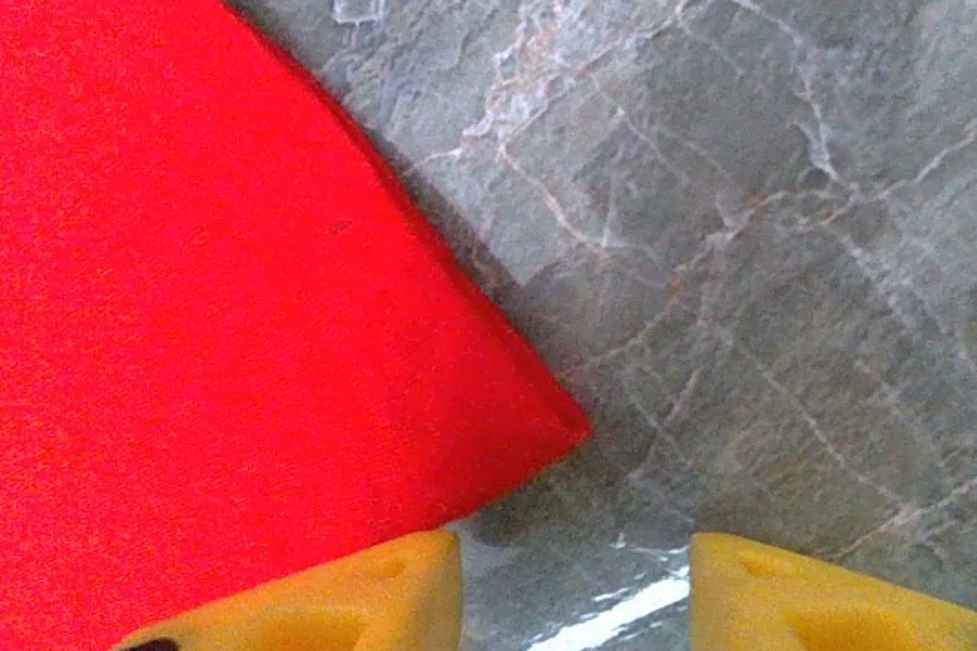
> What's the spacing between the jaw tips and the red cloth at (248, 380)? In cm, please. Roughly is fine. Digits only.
5
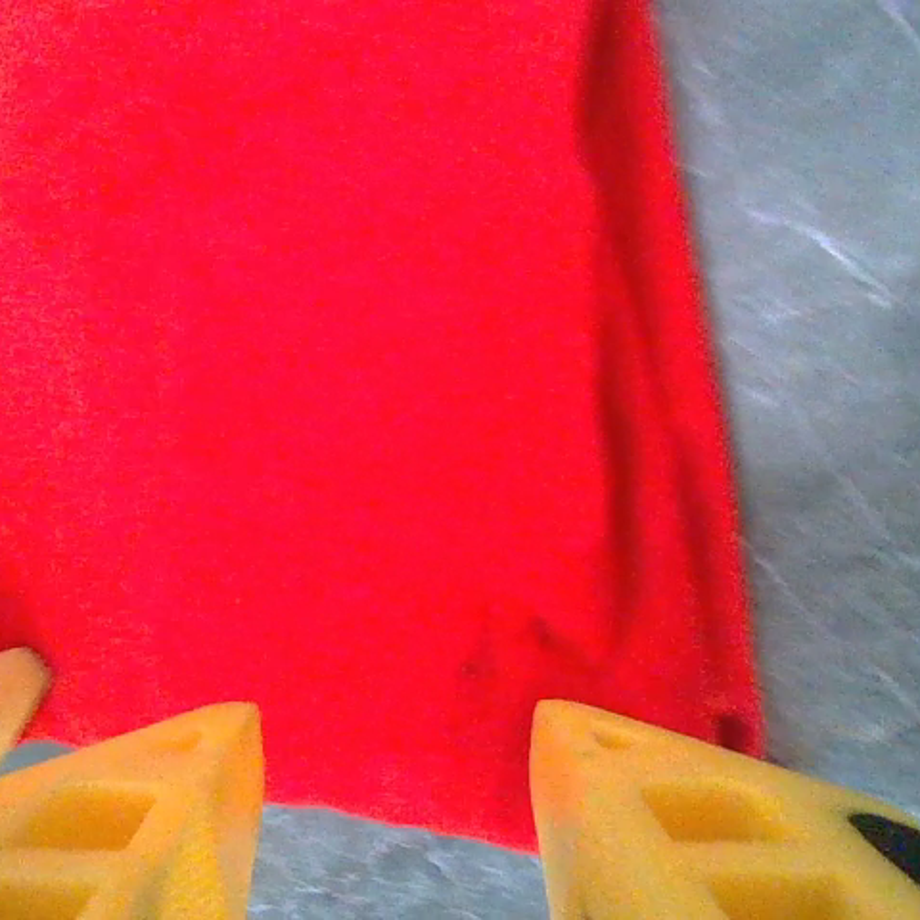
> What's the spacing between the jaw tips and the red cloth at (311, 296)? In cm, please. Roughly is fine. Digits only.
10
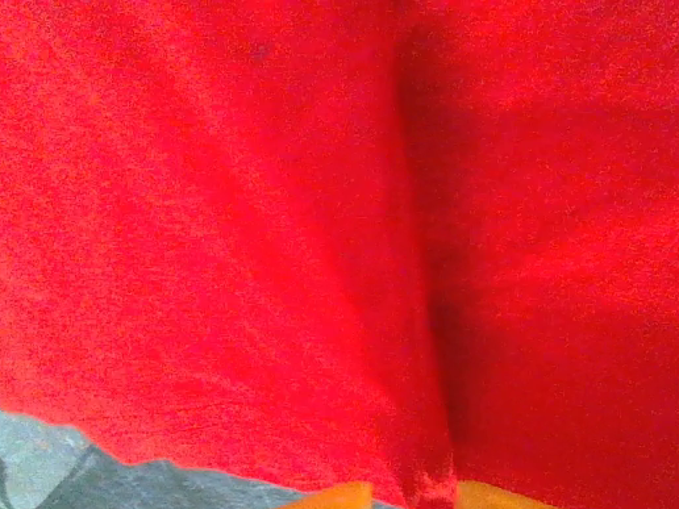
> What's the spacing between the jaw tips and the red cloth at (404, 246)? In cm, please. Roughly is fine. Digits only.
5
